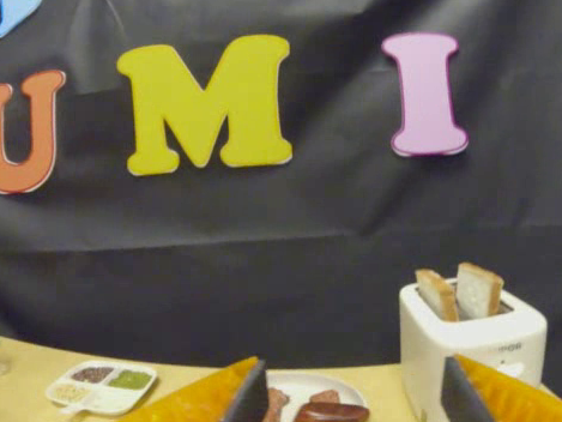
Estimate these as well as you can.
If you measured straight from the spot at <355, 266> to the divided dish @ <101, 385> with a ruler, what would you get? Use a full sentence.

The straight-line distance between the spot at <355, 266> and the divided dish @ <101, 385> is 54.0 centimetres.

What distance separates the spot at <210, 101> from the spot at <263, 11>? Use a full sentence.

Taking depth into account, the spot at <210, 101> and the spot at <263, 11> are 25.1 centimetres apart.

Depth reading at the divided dish @ <101, 385>? Use a full sentence.

In this image, the depth of the divided dish @ <101, 385> is roughly 49.6 centimetres.

distance the spot at <133, 148> and the spot at <282, 396>
Reply in plain English.

Straight-line distance, the spot at <133, 148> to the spot at <282, 396>: 60.0 centimetres.

Need to know the nearer one: the spot at <282, 396> or the spot at <50, 174>. Use a full sentence.

Measured from the camera, the closer of the spot at <282, 396> and the spot at <50, 174> is the spot at <282, 396>.

Depth estimate for the spot at <355, 266>, please. Use a full sentence.

The camera sees the spot at <355, 266> at a depth of 75.7 centimetres.

distance from camera to the spot at <210, 101>? Use a full sentence.

From the lens, the spot at <210, 101> is about 75.0 centimetres away.

Which is nearer to us in this shot, the spot at <415, 293> or the spot at <263, 11>? Use a full sentence.

Depth-wise, of the spot at <415, 293> and the spot at <263, 11>, the nearer is the spot at <415, 293>.

